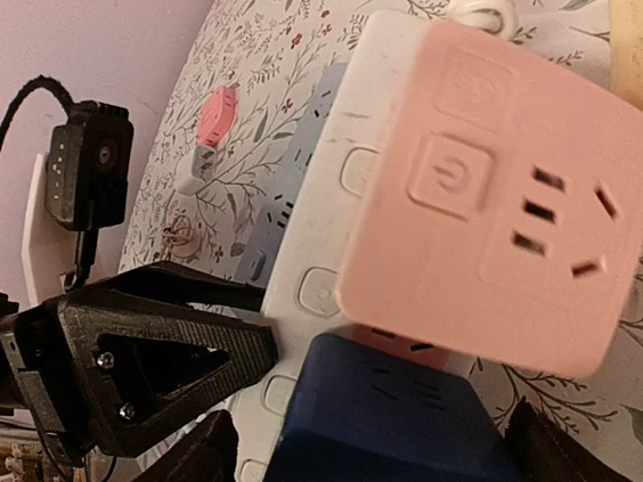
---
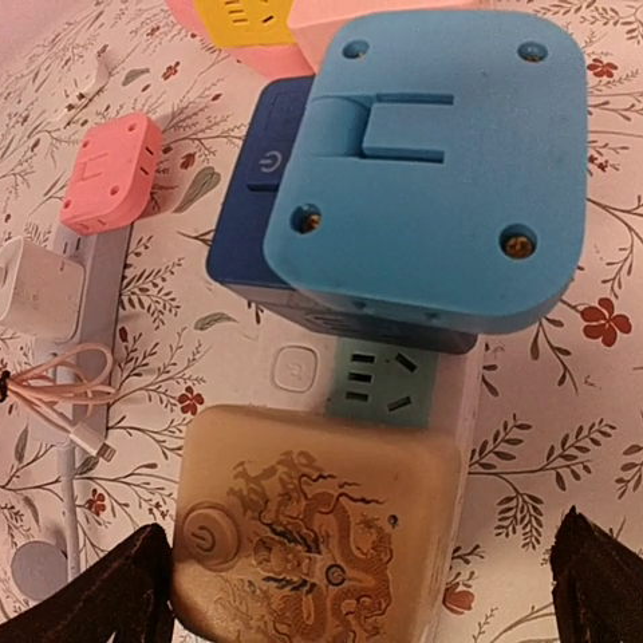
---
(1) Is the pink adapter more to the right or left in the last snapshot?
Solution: left
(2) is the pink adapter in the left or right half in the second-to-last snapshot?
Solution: right
